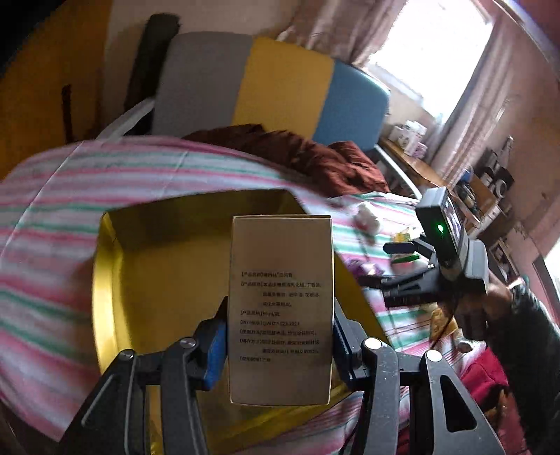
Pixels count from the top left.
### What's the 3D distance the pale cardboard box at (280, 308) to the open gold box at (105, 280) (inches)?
I get 8.6 inches.

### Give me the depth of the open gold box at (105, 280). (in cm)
The open gold box at (105, 280) sits about 18.5 centimetres away.

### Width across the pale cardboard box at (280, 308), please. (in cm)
Something like 4.9 centimetres.

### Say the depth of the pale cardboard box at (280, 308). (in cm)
Estimated at 9.6 centimetres.

